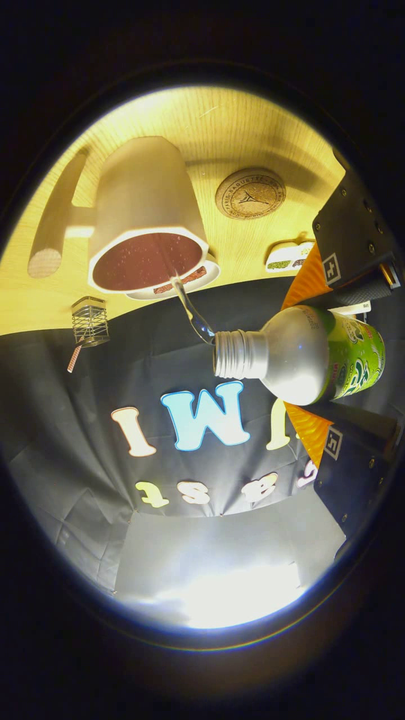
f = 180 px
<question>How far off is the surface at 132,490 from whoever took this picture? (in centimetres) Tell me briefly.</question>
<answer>82.7cm.</answer>
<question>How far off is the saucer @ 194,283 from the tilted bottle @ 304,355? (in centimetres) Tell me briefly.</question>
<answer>Somewhere around 32.2cm.</answer>
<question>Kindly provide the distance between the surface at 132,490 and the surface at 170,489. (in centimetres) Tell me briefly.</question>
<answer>Straight line: 33.9cm.</answer>
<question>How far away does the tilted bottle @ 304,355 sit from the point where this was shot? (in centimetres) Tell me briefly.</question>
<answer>Around 8.6cm.</answer>
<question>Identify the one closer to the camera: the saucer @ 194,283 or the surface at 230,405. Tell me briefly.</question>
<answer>The saucer @ 194,283, by the look of it.</answer>
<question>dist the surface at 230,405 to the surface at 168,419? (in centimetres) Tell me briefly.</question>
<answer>~27.9cm</answer>
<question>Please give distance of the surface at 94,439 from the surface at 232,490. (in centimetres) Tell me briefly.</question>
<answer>Just about 84.8cm.</answer>
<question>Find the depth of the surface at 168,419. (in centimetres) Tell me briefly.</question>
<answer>Maybe 66.1cm.</answer>
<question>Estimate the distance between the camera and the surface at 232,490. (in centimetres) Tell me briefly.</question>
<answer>Depth: 76.2cm.</answer>
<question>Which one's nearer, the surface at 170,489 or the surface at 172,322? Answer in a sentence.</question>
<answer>It looks like the surface at 172,322 is nearer.</answer>
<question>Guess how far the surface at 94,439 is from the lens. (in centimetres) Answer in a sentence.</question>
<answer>I'd say 67.0cm.</answer>
